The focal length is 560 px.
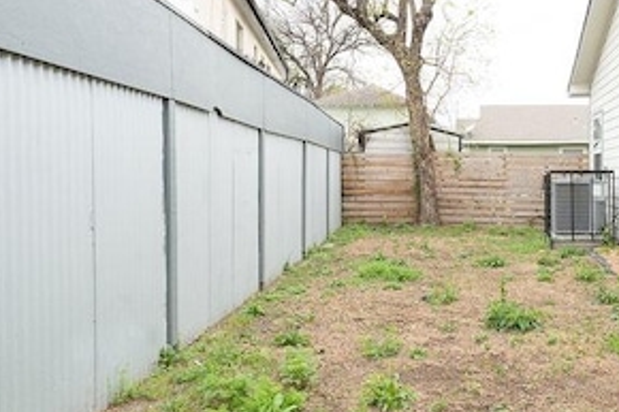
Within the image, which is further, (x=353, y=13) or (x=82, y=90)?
(x=353, y=13)

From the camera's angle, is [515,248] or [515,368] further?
[515,248]

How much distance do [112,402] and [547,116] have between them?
97.7 feet

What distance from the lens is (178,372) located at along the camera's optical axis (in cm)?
395

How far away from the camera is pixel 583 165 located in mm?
11733

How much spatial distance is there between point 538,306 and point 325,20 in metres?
22.8

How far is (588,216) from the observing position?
8.74 meters

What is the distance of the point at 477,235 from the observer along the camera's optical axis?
10896mm

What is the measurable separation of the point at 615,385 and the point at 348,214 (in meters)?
10.8

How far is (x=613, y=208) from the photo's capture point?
8699mm

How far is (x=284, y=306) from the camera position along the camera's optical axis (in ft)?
18.8

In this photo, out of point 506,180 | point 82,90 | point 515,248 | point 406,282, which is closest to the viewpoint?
point 82,90

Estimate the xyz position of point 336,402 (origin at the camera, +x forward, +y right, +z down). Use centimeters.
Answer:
(321, 18, 108)

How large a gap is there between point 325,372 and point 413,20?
432 inches

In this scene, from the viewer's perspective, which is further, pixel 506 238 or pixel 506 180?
pixel 506 180

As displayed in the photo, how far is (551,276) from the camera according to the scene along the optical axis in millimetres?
6327

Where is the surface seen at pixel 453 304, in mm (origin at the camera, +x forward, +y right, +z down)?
(5343, 1425, 956)

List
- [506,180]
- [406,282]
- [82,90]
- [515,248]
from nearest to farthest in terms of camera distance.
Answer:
1. [82,90]
2. [406,282]
3. [515,248]
4. [506,180]

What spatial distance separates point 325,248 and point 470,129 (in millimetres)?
24684

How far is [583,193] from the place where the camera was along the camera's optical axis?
8715 millimetres

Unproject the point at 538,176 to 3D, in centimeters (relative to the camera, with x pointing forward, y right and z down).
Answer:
(1209, 529, -68)

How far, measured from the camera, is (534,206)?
40.0ft

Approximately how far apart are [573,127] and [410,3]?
751 inches
